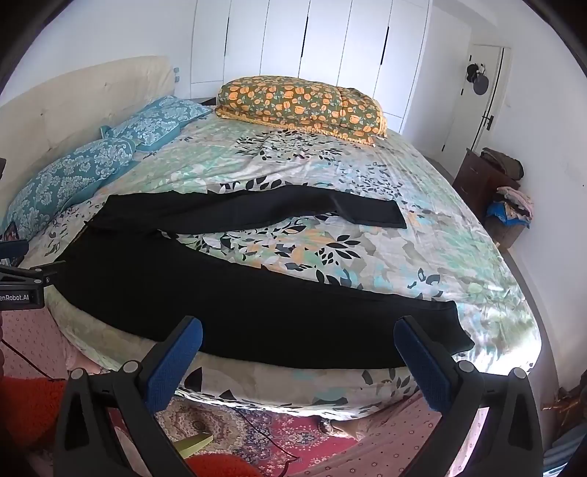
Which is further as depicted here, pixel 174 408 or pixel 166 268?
pixel 174 408

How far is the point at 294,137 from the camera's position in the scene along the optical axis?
1.013 metres

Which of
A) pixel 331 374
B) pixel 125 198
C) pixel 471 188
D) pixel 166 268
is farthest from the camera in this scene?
pixel 471 188

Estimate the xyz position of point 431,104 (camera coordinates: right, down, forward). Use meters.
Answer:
(1.766, -1.934, 2.092)

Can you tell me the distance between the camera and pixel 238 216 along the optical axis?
51.4cm

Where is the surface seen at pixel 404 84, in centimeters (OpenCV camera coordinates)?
(111.2, -173.7, 167.2)

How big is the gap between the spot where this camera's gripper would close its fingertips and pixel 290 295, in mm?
251

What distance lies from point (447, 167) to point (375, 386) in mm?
3264

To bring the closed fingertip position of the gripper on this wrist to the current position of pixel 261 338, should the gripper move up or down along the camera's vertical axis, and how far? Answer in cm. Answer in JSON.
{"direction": "down", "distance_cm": 9.1}

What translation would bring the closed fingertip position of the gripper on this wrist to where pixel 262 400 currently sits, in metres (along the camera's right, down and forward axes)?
(-0.049, 0.167, 0.131)

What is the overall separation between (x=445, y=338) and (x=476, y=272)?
0.944 feet

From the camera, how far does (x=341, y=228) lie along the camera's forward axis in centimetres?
54.1

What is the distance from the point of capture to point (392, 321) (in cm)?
35.4

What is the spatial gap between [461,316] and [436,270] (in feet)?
0.439

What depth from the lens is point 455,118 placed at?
2.133 metres

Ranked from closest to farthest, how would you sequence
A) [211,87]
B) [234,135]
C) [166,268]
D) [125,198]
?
[166,268] → [125,198] → [234,135] → [211,87]

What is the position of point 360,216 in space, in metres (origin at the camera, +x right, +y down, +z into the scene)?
(0.165, -0.093, 0.574)

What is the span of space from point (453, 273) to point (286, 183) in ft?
1.760

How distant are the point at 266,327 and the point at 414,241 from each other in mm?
439

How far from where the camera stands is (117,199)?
513mm

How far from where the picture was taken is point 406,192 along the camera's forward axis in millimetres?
727

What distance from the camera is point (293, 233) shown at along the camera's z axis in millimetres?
509

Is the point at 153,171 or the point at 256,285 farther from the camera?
the point at 153,171

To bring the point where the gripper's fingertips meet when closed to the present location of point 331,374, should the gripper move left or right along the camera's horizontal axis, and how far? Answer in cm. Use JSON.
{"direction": "right", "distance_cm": 4.7}

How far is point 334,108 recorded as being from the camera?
37.87 inches

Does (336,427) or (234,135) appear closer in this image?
(336,427)

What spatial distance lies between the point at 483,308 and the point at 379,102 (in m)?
2.297
